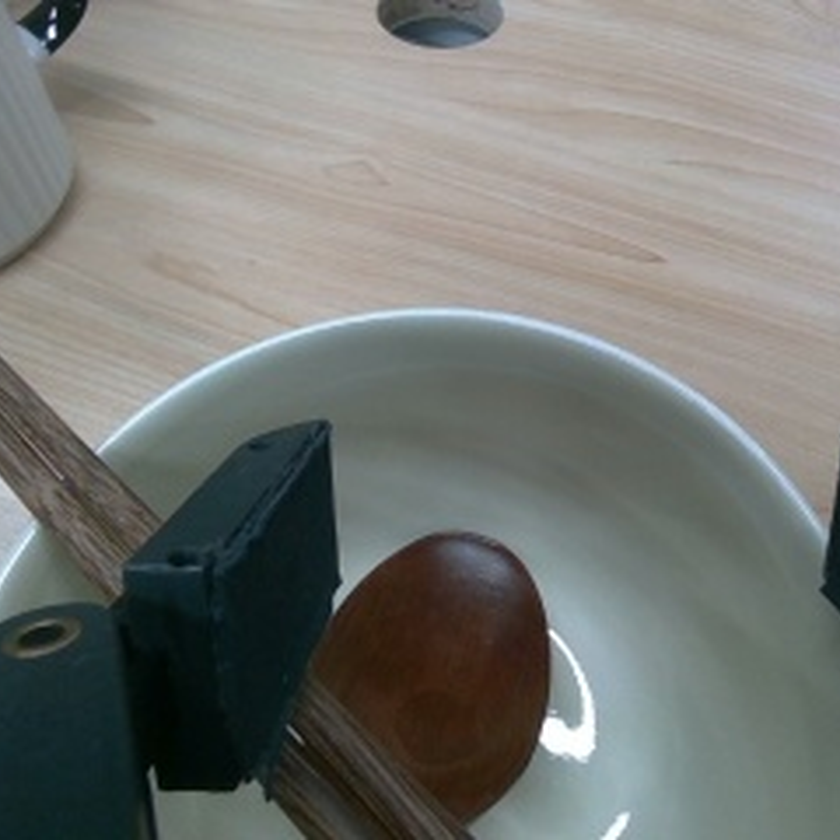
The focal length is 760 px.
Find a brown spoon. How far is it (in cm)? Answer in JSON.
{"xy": [432, 652], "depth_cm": 13.5}
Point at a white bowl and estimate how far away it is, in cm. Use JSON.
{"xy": [516, 435], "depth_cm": 14.6}
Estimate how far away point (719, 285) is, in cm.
23.2
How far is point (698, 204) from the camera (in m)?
0.250
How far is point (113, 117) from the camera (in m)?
0.254
